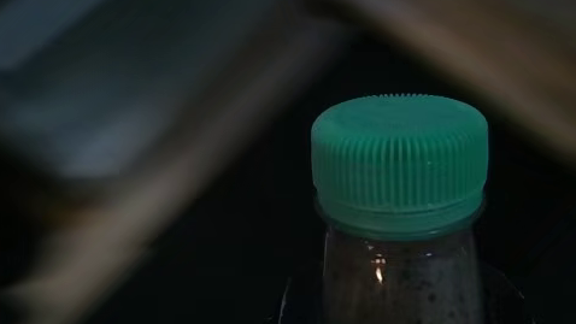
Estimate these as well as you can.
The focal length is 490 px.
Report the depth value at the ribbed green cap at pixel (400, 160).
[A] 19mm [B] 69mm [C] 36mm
[B] 69mm
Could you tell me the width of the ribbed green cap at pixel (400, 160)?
27mm
